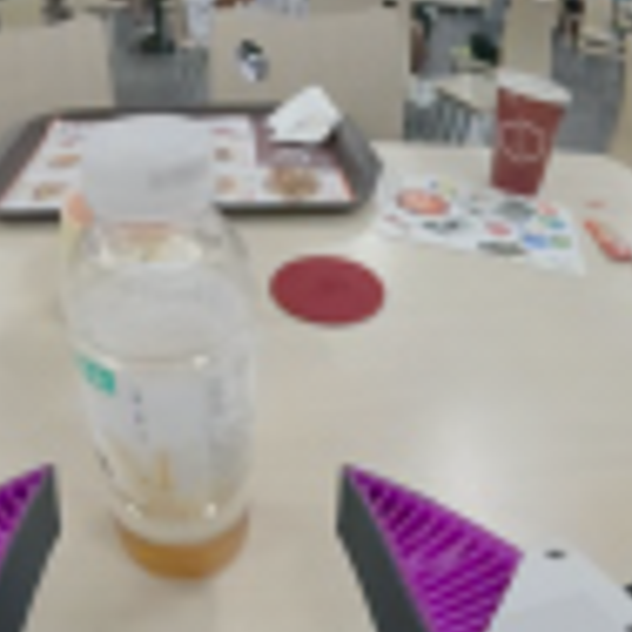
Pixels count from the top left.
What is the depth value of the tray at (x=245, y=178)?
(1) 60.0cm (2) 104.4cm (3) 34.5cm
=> (1)
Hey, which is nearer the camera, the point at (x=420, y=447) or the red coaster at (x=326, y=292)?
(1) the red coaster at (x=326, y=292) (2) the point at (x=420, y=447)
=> (2)
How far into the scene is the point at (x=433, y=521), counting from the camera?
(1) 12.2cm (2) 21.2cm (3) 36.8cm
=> (1)
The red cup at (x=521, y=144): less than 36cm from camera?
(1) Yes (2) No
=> (2)
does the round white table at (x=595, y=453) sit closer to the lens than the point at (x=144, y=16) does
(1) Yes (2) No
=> (1)
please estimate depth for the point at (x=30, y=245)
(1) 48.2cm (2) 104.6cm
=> (1)
